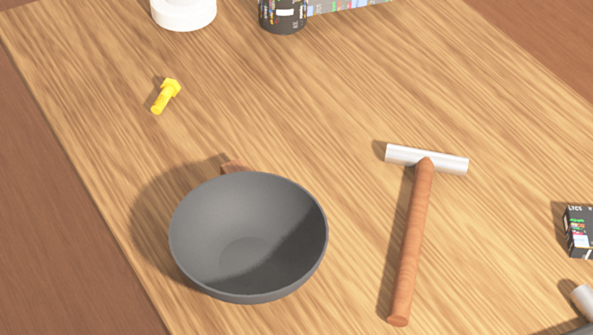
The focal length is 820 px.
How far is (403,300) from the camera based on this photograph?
3.094 feet

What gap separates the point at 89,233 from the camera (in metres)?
2.134

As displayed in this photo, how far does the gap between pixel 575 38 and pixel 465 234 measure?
1.915 metres

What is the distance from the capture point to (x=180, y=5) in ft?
4.245

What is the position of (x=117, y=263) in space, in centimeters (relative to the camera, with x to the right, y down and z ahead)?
(-45.1, 24.3, 207.1)

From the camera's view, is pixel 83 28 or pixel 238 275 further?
pixel 83 28

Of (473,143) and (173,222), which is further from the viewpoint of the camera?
(473,143)

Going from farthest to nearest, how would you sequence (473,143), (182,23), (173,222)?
1. (182,23)
2. (473,143)
3. (173,222)

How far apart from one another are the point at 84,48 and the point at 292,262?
0.523m

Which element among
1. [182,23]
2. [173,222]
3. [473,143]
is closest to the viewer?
[173,222]

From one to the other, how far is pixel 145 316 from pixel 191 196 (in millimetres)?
1053

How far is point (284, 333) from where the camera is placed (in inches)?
36.94

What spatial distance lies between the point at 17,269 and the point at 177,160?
3.634 feet

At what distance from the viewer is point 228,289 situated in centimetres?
96.9

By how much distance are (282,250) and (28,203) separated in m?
1.377

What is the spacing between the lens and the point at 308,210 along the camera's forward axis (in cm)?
100.5

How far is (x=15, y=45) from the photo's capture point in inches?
50.20

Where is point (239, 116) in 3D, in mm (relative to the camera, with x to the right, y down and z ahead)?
(-82, -73, 1180)

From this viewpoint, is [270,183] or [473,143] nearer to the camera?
[270,183]

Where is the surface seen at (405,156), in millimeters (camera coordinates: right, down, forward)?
(146, -15, 1103)

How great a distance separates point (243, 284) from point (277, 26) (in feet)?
1.572

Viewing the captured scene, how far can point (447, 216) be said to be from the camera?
3.489 ft

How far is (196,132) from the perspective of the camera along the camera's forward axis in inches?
45.48
